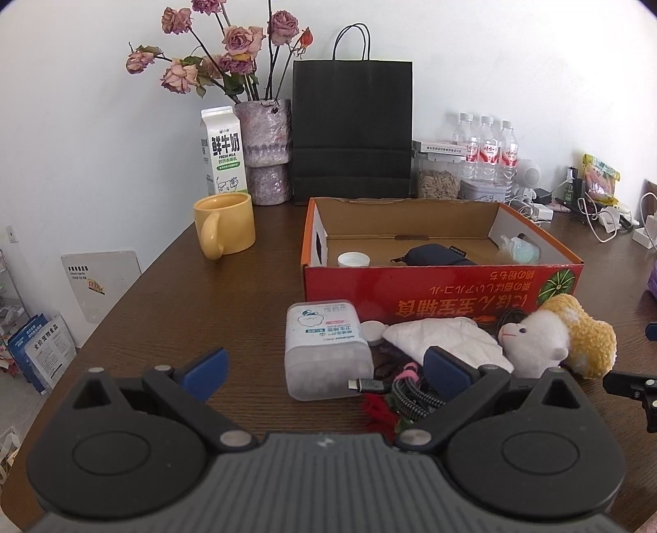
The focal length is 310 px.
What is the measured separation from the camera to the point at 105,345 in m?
0.273

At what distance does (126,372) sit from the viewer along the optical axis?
0.243 meters

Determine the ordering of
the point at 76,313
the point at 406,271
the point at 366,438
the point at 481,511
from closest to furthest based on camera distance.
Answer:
the point at 481,511
the point at 366,438
the point at 406,271
the point at 76,313

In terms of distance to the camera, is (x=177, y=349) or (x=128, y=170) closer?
(x=177, y=349)

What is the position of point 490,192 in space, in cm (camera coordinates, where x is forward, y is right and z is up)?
(61.8, 37.7, 18.7)

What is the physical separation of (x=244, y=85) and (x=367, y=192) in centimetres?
35.8

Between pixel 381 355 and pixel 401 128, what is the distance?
19.71 inches

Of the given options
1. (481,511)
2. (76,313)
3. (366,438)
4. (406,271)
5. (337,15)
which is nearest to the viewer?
(481,511)

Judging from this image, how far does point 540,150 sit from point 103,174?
1310 millimetres

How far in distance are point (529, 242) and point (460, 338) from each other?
0.259 meters

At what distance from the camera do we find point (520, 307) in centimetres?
29.2

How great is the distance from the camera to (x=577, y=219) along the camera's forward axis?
630 millimetres

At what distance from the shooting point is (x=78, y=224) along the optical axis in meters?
0.807

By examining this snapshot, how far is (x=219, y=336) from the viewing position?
0.294 meters

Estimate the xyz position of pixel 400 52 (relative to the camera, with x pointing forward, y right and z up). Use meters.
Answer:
(0.581, 0.177, 0.532)

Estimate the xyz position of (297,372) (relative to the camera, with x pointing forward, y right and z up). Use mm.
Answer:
(211, -21, -70)

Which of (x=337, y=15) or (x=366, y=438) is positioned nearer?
(x=366, y=438)

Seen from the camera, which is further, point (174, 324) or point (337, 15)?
point (337, 15)

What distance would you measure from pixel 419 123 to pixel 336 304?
61.0cm

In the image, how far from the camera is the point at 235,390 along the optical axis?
23.7cm

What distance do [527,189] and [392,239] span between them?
517 millimetres

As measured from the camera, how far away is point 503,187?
61.6 cm

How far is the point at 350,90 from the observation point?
0.553 meters
